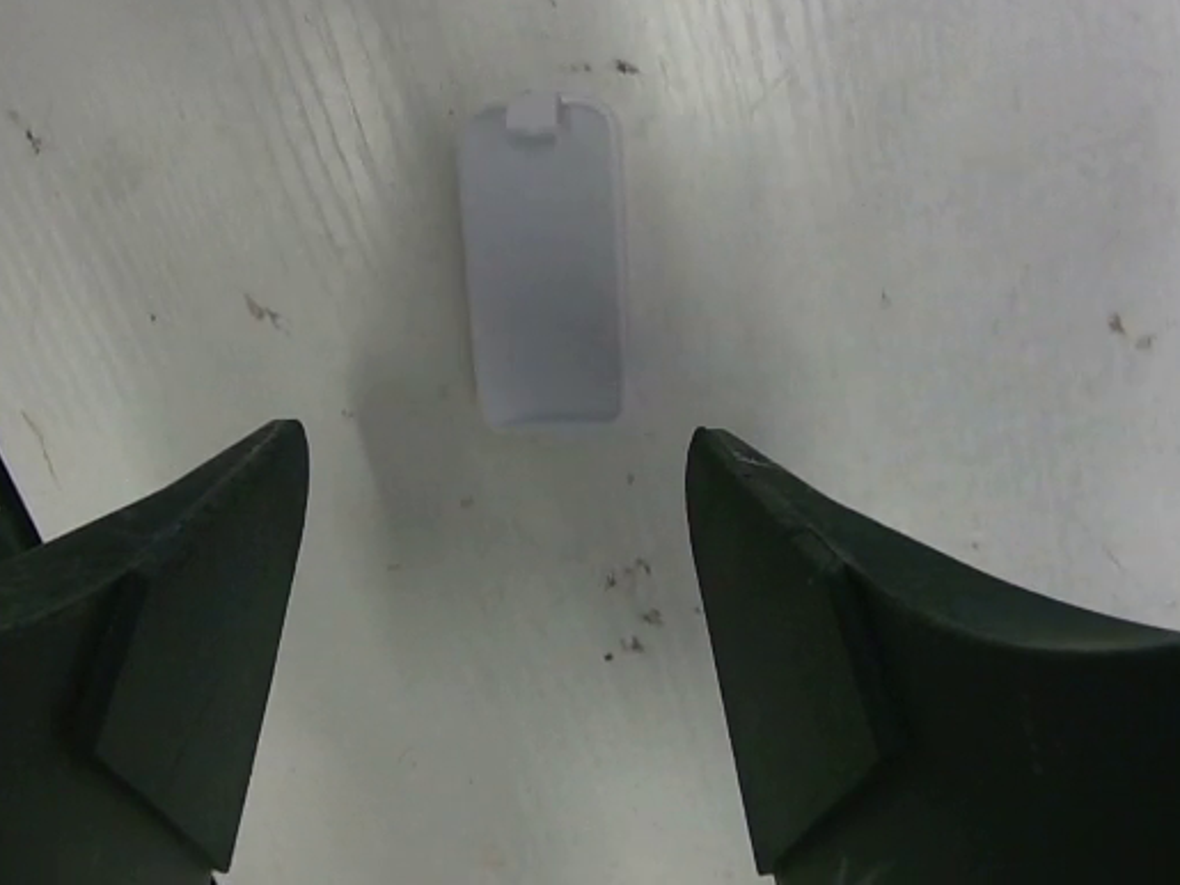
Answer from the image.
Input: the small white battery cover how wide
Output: 0.03 m
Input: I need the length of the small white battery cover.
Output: 0.06 m
